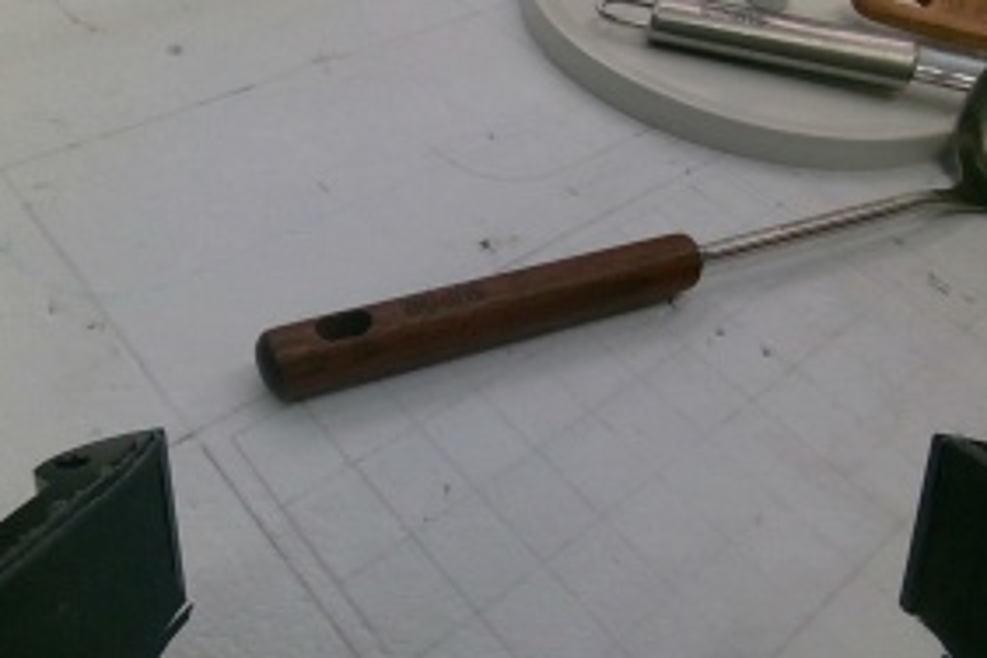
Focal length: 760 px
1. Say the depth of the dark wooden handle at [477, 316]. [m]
0.200 metres
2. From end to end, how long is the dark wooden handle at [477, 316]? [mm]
127 millimetres
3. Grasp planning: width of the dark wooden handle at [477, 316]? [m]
0.018 metres
